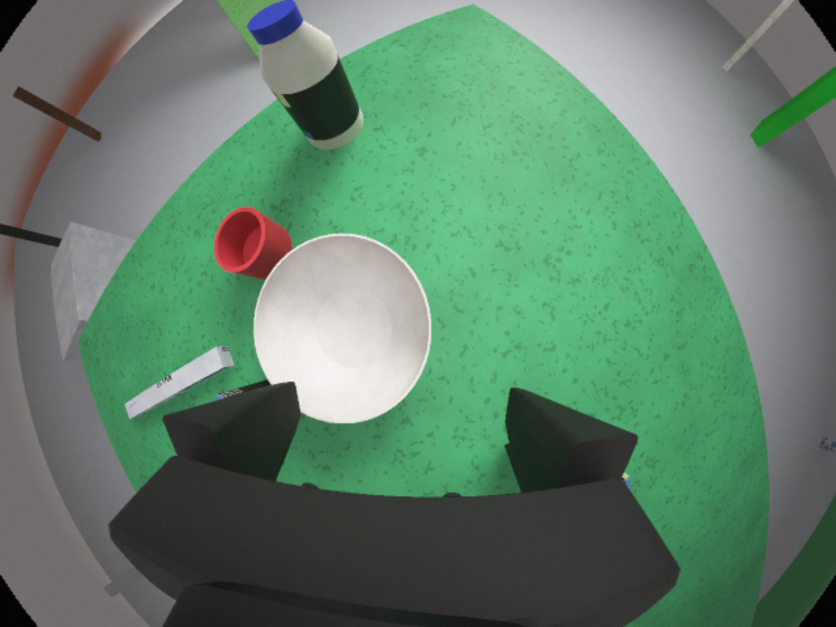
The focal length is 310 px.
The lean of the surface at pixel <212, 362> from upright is 89°.
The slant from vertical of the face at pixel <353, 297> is 90°.
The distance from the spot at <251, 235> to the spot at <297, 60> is 13.7 centimeters.
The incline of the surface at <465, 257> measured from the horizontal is 0°.
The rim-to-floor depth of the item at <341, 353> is 3.8 centimeters.
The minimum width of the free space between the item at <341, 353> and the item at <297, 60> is 9.0 centimeters.
